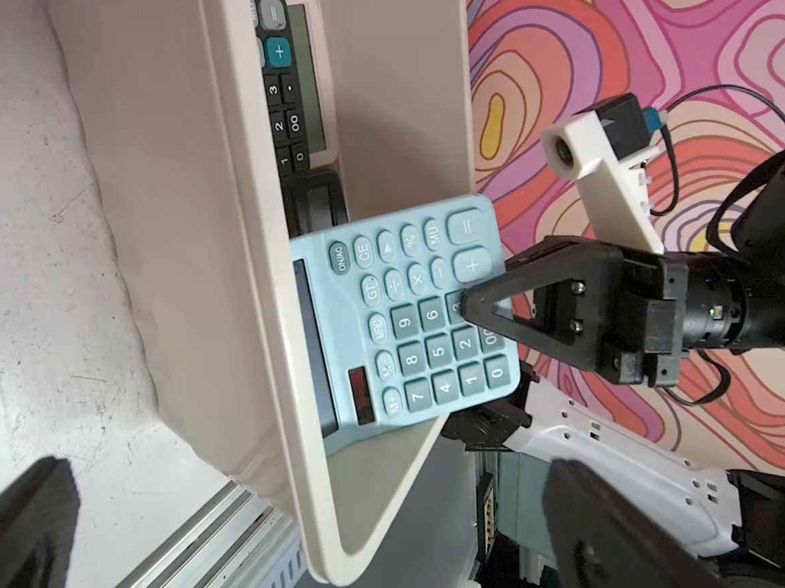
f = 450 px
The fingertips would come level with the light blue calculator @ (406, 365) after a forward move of 14.6 cm.
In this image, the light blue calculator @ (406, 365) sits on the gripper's right.
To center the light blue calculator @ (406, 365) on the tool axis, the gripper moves 4.3 cm right and 10.1 cm down.
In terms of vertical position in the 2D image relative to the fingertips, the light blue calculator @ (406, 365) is further up.
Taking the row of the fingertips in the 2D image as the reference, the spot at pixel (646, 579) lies below it.
